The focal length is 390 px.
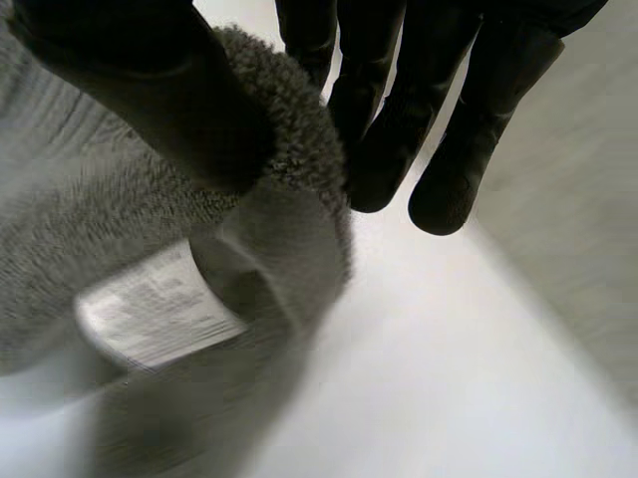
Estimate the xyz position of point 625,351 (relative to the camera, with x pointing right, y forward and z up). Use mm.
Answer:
(403, 505, -150)

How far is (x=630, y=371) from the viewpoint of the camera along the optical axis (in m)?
0.51

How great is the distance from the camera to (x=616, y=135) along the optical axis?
46.9 cm

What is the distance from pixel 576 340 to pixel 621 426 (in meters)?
0.12

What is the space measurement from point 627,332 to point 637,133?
249 millimetres

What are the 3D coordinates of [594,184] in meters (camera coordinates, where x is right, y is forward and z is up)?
(0.353, 0.492, 0.065)

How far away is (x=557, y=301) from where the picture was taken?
545 millimetres

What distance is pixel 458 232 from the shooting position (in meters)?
0.60

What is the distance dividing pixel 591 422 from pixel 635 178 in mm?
307

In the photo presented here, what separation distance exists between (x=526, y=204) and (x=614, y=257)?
12.2cm

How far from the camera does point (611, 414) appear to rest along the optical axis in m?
0.53

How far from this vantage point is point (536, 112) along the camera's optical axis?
0.52 meters

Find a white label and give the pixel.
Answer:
(155, 304)

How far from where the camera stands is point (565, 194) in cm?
51.5

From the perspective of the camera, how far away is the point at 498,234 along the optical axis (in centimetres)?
58.0
